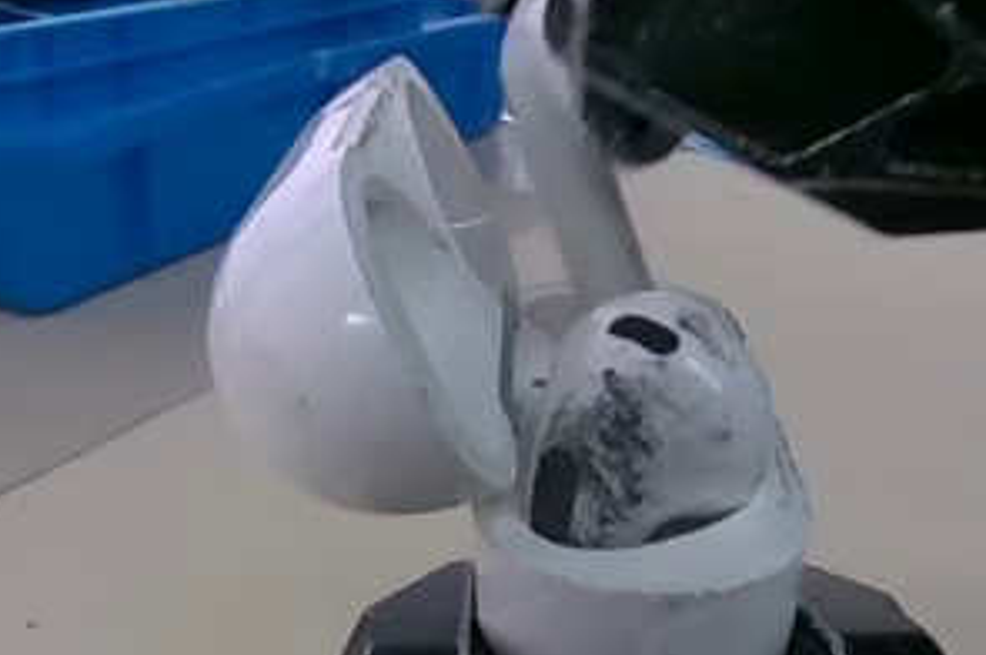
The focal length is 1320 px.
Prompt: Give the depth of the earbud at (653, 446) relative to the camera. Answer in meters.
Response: 0.072

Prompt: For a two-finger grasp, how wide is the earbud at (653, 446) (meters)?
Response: 0.013

